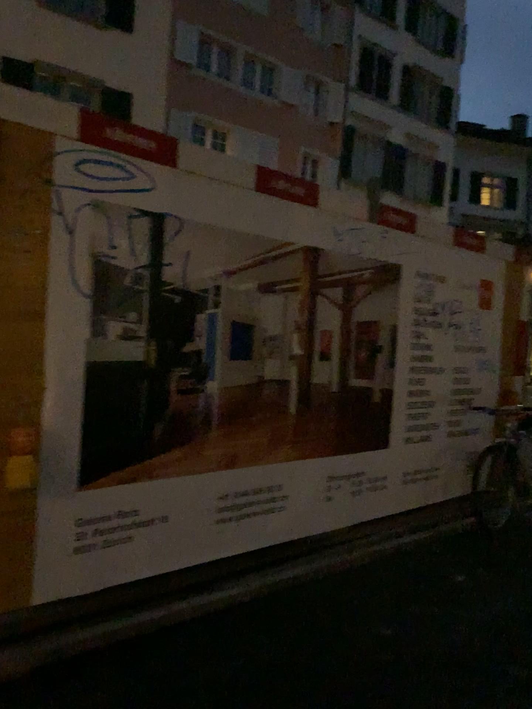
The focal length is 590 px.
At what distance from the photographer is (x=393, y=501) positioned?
4.24 m

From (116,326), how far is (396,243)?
2099 mm

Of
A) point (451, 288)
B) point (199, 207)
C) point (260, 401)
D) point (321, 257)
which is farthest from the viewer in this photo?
point (451, 288)

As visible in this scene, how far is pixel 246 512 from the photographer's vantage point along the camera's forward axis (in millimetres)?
3293

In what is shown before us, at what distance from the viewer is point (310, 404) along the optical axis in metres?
3.60

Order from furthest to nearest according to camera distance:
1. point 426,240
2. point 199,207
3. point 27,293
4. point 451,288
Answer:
1. point 451,288
2. point 426,240
3. point 199,207
4. point 27,293

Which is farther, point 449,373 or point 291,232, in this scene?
point 449,373

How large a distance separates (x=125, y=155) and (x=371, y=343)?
6.68ft

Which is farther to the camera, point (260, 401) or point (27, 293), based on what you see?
point (260, 401)

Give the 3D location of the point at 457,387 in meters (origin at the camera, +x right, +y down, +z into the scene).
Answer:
(1.52, 0.33, 4.67)

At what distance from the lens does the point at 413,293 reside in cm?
418

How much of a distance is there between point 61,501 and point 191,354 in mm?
919

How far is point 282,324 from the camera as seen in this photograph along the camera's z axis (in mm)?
3393

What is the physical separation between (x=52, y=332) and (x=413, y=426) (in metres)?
2.79

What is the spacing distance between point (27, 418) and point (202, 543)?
115cm

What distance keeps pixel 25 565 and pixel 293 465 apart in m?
1.57

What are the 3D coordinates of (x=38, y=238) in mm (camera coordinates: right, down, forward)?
(-944, -453, 2459)

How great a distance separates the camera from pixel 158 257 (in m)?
2.84

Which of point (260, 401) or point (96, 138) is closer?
point (96, 138)

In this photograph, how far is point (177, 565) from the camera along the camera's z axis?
9.68 ft

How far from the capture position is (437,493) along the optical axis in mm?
4680

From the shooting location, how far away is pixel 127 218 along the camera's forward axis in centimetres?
272

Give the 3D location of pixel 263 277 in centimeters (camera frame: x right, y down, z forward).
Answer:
(-1, -39, 333)
